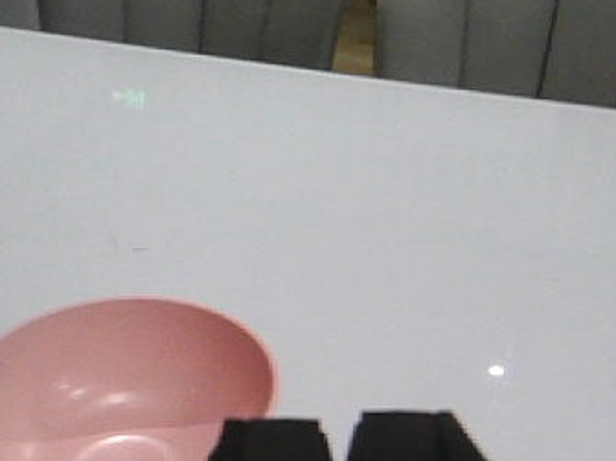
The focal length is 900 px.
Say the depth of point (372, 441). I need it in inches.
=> 4 in.
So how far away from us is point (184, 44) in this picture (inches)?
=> 57 in.
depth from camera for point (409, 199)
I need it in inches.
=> 27 in.
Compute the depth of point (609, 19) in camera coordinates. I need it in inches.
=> 49 in.
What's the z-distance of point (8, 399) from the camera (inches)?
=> 16 in.
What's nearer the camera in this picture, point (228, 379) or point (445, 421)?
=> Point (445, 421).
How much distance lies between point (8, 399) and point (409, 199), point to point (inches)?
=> 14 in.
